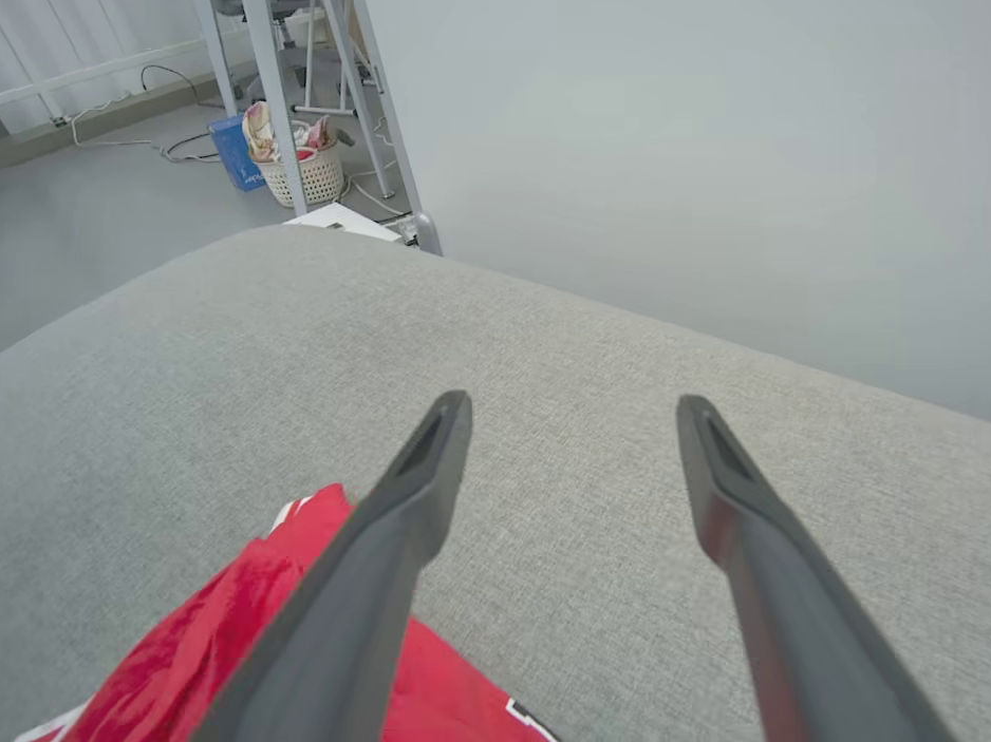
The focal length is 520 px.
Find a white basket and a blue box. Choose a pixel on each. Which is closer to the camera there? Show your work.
White basket: pixel (319, 168), depth ≈ 143.3 cm
Blue box: pixel (225, 131), depth ≈ 158.6 cm
Comparison: 143.3 < 158.6
Closer: white basket
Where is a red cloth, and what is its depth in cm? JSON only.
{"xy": [150, 703], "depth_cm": 18.1}
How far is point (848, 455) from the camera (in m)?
0.287
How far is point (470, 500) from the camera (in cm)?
27.5
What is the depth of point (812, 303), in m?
0.516
